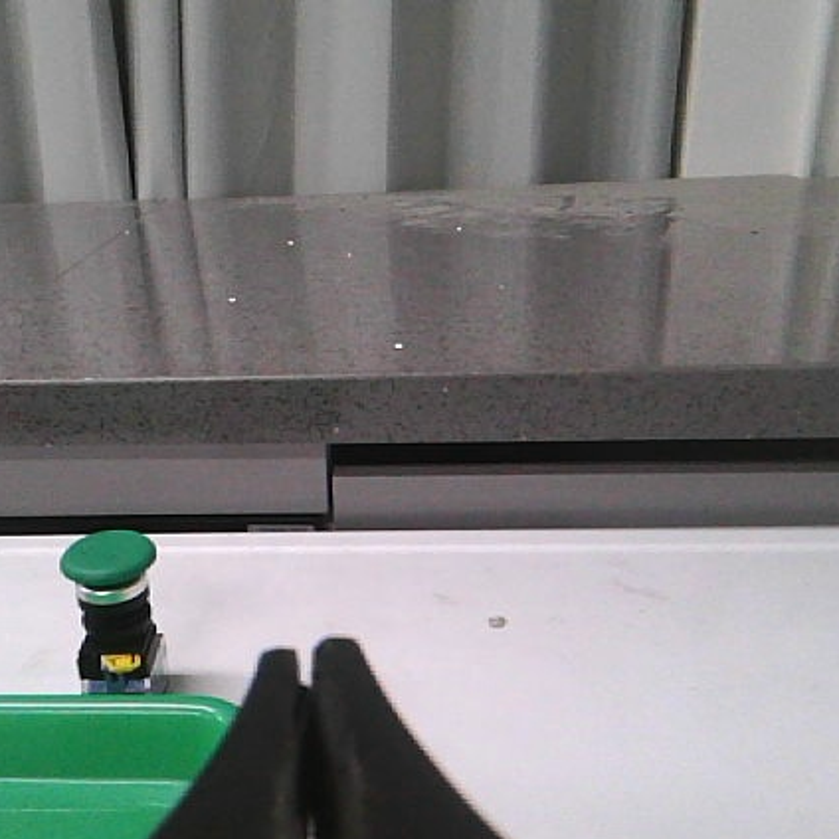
does the green button fall within 0.4 m of gripper tips
Return JSON.
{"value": true}

